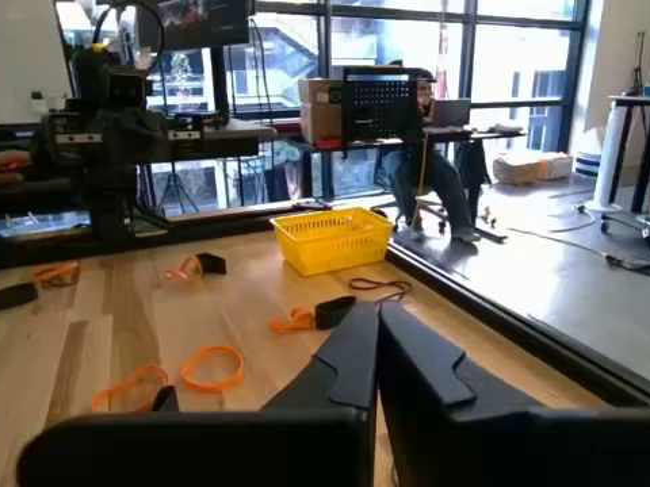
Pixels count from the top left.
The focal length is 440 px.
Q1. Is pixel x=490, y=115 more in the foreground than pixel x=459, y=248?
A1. No

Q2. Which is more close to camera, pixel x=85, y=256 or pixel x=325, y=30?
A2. Pixel x=85, y=256

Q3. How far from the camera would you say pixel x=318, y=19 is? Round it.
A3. 11 ft

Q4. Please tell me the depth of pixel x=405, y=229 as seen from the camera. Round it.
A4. 11 ft

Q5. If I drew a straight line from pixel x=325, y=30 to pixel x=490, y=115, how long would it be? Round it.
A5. 7 ft

